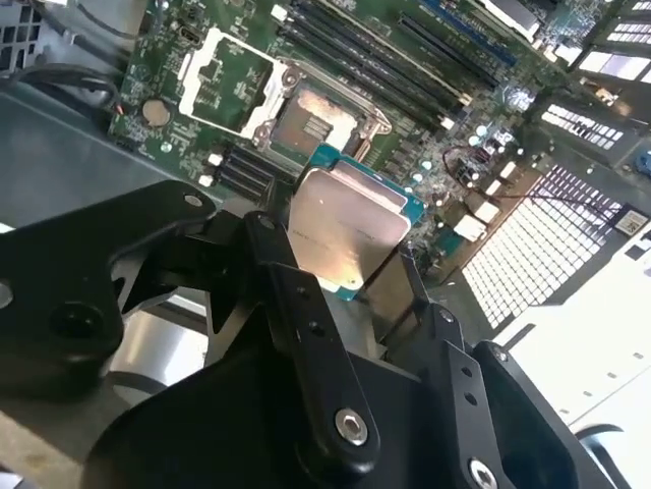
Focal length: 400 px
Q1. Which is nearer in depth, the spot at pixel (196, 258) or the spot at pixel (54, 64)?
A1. The spot at pixel (196, 258).

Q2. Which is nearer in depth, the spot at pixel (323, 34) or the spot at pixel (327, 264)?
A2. The spot at pixel (327, 264).

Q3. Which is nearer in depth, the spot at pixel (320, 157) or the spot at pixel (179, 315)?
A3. The spot at pixel (320, 157).

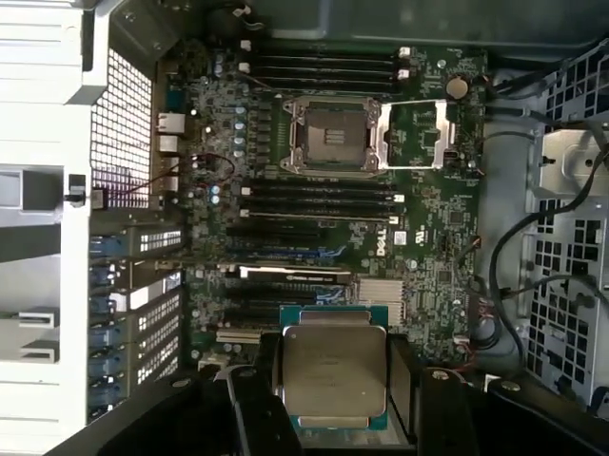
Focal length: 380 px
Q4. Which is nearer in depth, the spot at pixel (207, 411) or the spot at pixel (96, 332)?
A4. The spot at pixel (207, 411).

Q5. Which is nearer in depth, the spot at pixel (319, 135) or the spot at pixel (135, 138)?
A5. The spot at pixel (135, 138).

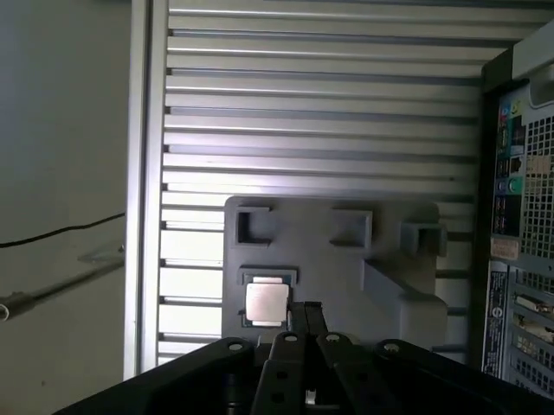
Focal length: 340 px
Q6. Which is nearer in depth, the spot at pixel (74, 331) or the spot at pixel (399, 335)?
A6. The spot at pixel (399, 335).

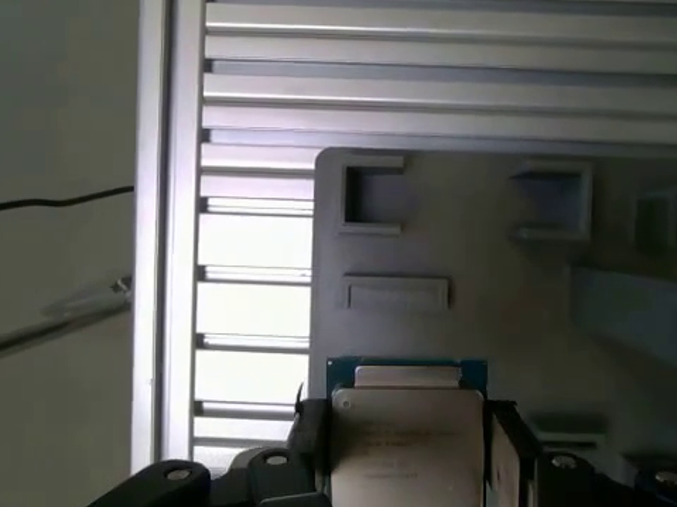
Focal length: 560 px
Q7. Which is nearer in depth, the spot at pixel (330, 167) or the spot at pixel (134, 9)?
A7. The spot at pixel (330, 167).

